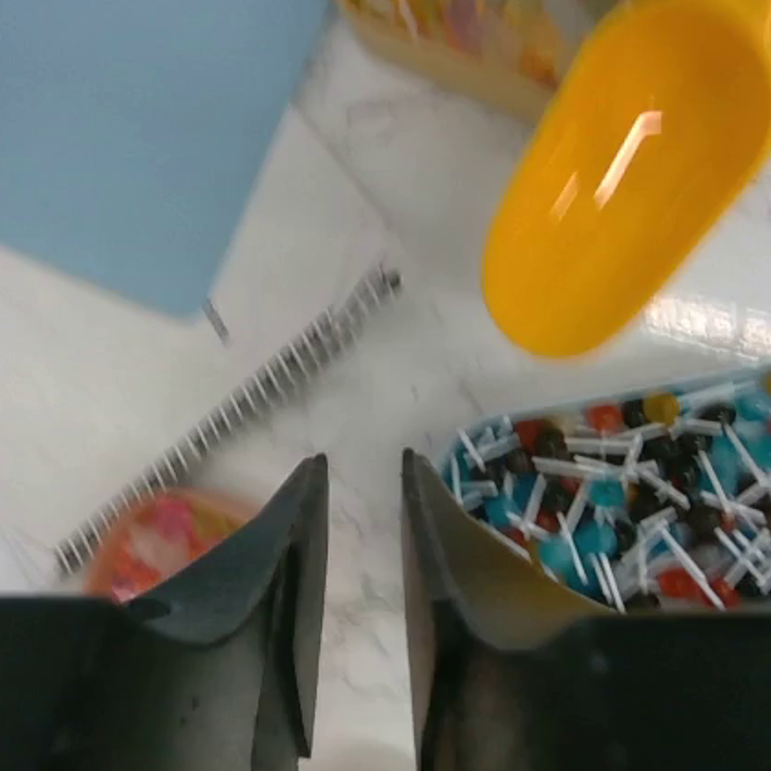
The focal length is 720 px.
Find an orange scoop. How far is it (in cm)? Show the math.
Pixel: (663, 119)
Endpoints: (564, 79), (748, 180)
Span in the image = √((748 − 564)² + (180 − 79)²) = 210 px
Real span ≈ 5.7 cm
Depth = focal length × real span / span in the image = 720 × 5.7 / 210 = 19.5 cm
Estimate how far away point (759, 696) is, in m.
0.031
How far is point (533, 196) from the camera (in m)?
0.216
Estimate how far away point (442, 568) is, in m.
0.087
